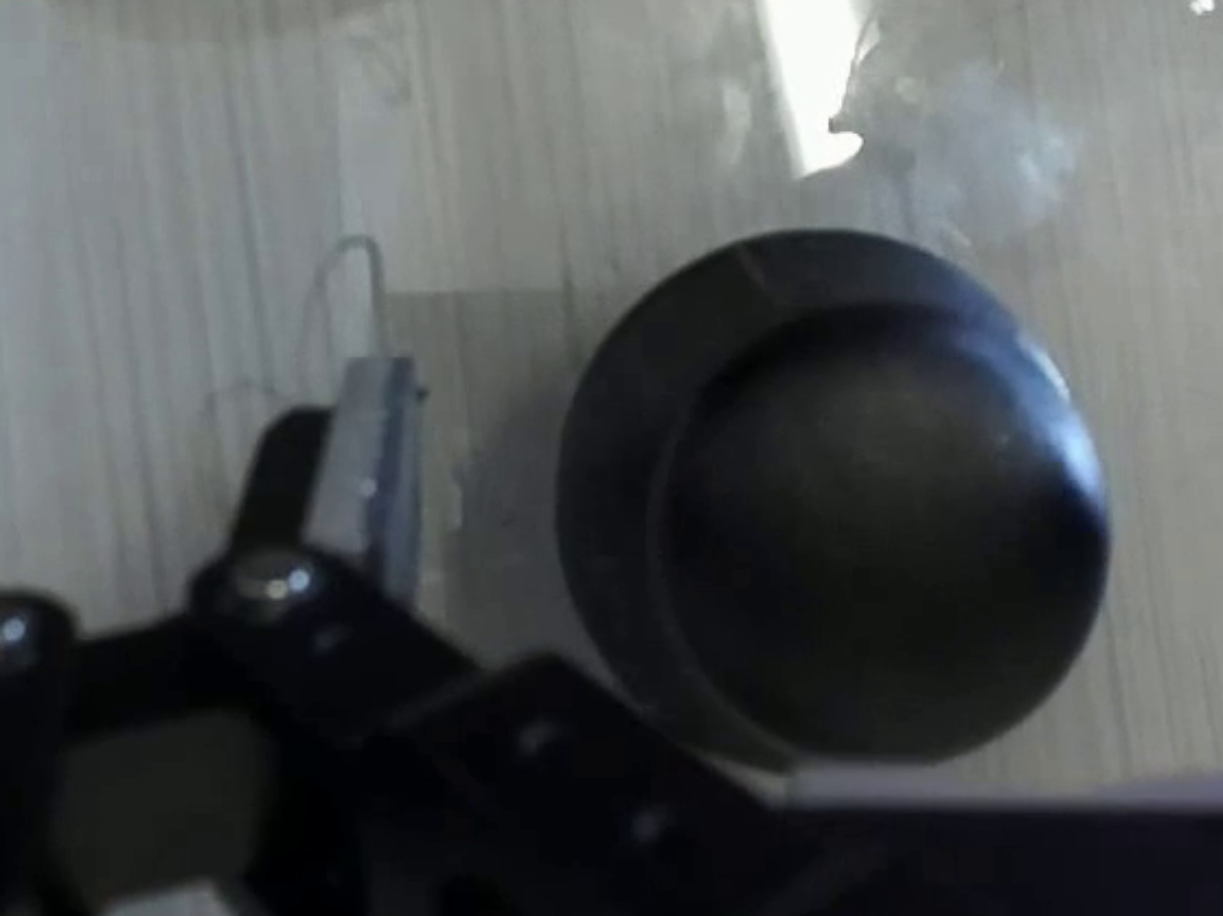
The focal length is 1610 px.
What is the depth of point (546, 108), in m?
0.217
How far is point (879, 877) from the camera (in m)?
0.080
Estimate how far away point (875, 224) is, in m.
0.218
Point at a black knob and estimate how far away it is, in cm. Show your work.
Pixel: (833, 522)
Endpoints: (557, 504), (1100, 487)
Span in the image = √((1100 - 557)² + (504 - 487)²) = 543 px
Physical span ≈ 5.7 cm
Depth = focal length · physical span / span in the image = 1610 · 5.7 / 543 = 16.9 cm
